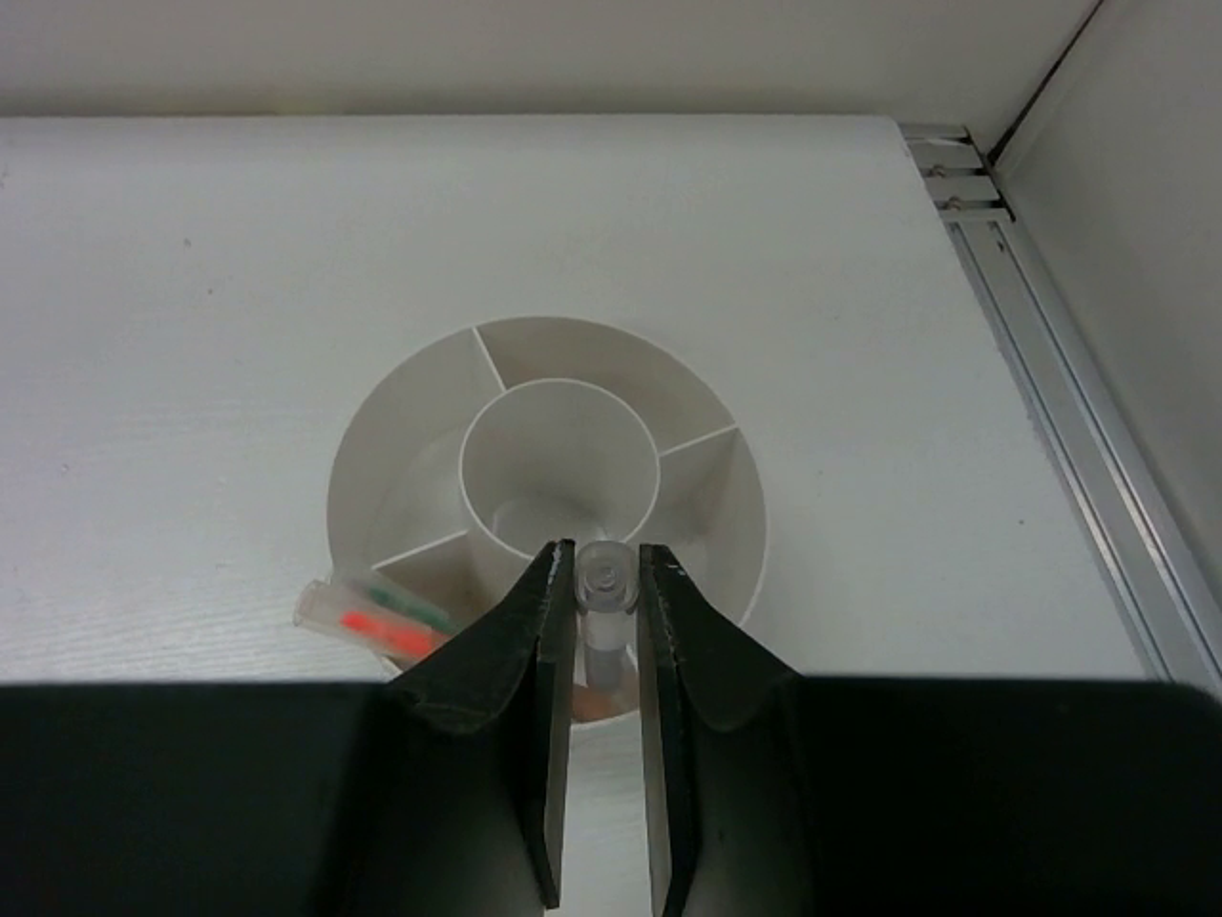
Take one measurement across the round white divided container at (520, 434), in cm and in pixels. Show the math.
Physical size ~ 14.3 cm
Edge pixels: (332, 472), (754, 469)
Size in pixels = sqrt((754 - 332)**2 + (472 - 469)**2) = 422 px
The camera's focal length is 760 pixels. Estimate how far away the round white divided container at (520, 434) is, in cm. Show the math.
Distance = focal length * physical size / size in pixels = 760 * 14.3 / 422 = 25.8 cm
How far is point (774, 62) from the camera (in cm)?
47.5
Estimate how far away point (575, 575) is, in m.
0.139
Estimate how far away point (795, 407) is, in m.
0.394
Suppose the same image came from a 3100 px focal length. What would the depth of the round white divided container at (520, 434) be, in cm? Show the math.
Distance = focal length * physical size / size in pixels = 3100 * 14.3 / 422 = 105.0 cm
